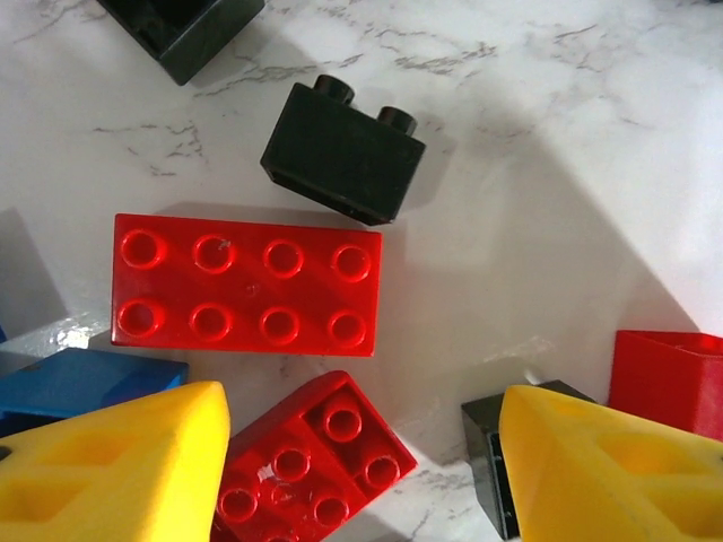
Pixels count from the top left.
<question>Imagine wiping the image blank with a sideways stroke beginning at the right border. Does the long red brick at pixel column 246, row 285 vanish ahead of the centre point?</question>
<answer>no</answer>
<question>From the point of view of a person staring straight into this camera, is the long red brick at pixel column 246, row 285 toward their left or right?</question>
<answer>right</answer>
